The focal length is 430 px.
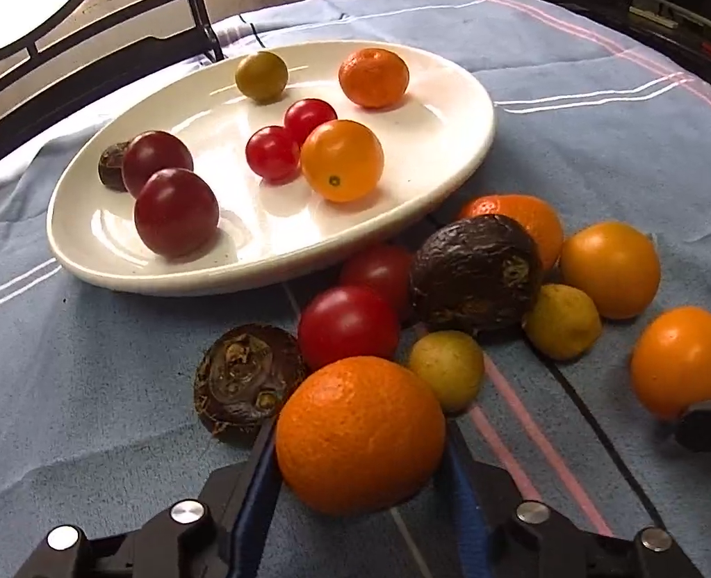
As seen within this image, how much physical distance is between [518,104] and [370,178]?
0.163 meters

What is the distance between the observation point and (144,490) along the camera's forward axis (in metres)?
0.122

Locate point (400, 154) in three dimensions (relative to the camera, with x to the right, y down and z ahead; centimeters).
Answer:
(2.4, -7.3, 22.3)

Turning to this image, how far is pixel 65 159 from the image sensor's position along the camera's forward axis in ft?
1.042

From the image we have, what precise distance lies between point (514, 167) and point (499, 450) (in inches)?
6.07

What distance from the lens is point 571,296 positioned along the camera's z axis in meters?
0.131

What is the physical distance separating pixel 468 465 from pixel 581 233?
10.3cm

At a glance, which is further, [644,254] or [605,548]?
[644,254]

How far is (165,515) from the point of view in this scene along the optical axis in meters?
0.071

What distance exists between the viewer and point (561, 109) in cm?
26.1

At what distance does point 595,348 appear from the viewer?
0.140m

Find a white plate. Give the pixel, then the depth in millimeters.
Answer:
[434,161], 211 millimeters

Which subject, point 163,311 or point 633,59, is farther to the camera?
point 633,59

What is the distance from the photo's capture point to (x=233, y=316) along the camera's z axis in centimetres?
16.9

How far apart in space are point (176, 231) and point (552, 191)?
0.181m

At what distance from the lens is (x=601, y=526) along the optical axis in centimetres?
9.9

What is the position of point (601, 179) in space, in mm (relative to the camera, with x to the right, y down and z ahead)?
(135, -63, 204)

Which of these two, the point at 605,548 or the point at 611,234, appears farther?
the point at 611,234
